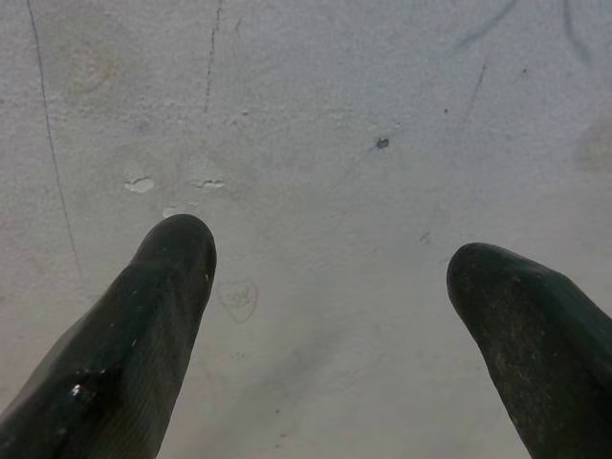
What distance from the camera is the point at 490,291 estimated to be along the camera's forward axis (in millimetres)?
85

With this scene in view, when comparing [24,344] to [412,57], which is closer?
[412,57]

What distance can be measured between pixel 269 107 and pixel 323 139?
38mm

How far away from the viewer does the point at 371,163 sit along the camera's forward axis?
24.8 cm

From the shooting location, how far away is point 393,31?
0.209 metres

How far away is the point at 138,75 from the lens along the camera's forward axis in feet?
0.654

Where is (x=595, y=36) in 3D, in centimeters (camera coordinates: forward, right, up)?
(22.8, 16.8, 11.3)

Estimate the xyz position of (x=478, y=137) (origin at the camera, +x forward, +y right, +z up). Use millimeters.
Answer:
(250, 109, 59)

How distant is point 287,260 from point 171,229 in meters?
0.188

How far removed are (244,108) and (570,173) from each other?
234 mm

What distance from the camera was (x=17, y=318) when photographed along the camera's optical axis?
26.6 cm

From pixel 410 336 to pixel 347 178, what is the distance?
0.169m

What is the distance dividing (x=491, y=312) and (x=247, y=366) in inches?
11.05

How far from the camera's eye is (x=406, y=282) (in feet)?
1.011

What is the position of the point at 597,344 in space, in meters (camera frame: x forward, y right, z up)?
(0.061, 0.045, -0.018)

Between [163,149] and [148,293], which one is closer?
[148,293]

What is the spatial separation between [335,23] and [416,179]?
4.34 inches

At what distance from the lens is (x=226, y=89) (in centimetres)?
21.0

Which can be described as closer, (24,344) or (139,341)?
(139,341)

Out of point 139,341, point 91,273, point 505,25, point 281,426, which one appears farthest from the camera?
point 281,426

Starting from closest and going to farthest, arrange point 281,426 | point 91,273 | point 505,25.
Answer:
point 505,25, point 91,273, point 281,426

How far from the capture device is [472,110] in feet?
0.788

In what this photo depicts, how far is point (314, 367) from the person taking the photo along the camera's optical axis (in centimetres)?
34.4
